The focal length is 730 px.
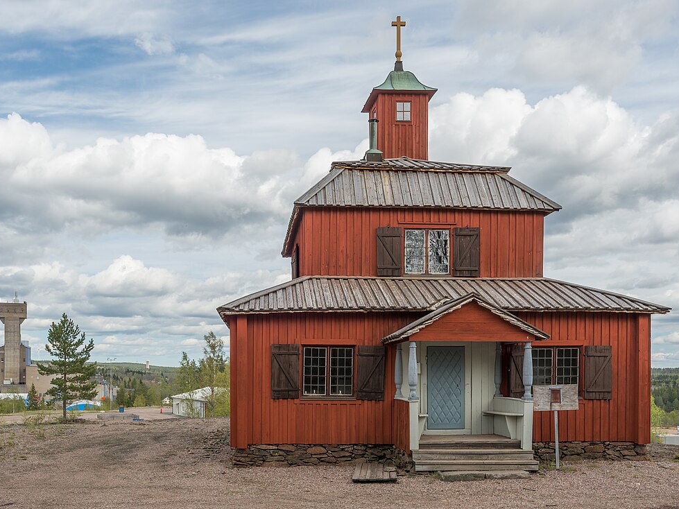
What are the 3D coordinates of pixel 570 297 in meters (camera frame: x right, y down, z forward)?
(5.52, 1.04, 17.32)

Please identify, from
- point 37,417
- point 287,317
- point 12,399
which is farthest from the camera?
point 12,399

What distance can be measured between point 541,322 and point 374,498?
663 centimetres

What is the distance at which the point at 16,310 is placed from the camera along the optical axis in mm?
64626

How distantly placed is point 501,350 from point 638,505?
18.1 ft

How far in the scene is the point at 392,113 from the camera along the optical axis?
22.2m

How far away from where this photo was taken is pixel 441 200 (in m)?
18.6

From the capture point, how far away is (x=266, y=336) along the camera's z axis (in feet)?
53.7

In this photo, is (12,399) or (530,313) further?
(12,399)

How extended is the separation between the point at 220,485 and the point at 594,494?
6833mm

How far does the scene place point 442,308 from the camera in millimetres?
15327

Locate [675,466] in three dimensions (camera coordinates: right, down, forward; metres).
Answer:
(7.44, 4.69, 16.05)

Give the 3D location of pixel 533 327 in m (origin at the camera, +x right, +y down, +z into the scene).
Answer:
(4.07, 1.53, 15.19)

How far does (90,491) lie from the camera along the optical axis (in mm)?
13340

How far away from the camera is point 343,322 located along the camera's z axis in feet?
54.3

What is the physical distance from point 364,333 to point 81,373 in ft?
68.7

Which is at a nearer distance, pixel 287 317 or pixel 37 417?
pixel 287 317

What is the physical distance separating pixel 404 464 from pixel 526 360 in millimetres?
3414

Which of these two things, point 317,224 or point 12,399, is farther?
point 12,399

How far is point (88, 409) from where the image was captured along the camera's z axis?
62.7m

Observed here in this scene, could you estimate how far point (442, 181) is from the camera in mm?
19285

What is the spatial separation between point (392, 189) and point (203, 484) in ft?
28.7

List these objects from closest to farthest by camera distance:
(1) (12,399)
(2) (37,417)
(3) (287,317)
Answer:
(3) (287,317), (2) (37,417), (1) (12,399)
